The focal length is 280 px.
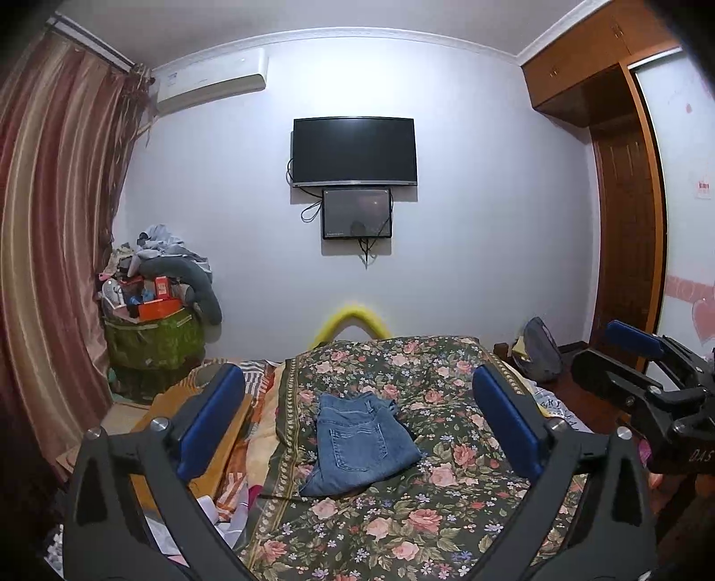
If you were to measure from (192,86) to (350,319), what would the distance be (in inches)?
75.37

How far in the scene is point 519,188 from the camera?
162.1cm

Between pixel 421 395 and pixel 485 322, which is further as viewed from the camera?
pixel 485 322

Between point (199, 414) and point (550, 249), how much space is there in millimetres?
2261

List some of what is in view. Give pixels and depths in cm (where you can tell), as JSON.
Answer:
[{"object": "pants", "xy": [362, 445], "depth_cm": 51.8}, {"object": "floral bedspread", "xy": [429, 528]}]

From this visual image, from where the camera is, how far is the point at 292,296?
164.9 centimetres

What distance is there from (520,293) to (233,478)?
6.530 feet

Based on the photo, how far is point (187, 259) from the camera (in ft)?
4.599

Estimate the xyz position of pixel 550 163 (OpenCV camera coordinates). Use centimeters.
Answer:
(148.8, -97.1, 160.1)

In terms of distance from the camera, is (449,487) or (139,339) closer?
(449,487)

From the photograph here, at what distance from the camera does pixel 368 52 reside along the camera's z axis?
4.468 feet

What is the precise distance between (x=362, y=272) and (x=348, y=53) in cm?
152.8

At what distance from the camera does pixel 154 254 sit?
131.7 centimetres

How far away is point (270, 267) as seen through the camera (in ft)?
5.270

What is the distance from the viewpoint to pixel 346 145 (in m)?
1.443

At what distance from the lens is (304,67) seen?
136.1 centimetres

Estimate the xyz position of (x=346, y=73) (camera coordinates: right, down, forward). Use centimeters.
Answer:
(-8.6, -140.1, 139.3)

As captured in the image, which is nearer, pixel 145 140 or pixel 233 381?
pixel 233 381
